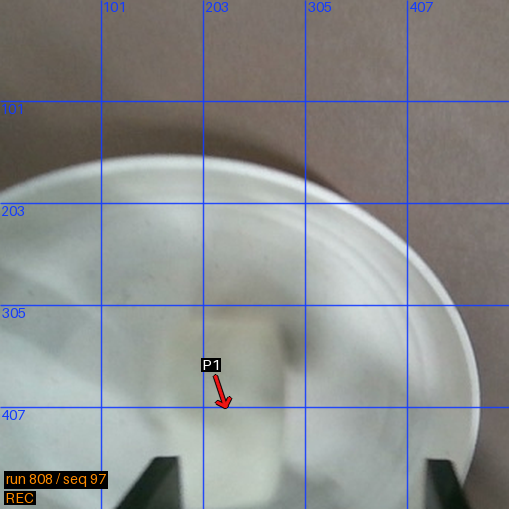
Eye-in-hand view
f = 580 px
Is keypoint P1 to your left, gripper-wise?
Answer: Yes
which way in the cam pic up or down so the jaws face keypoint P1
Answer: Up
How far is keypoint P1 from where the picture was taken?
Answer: 18.5 cm
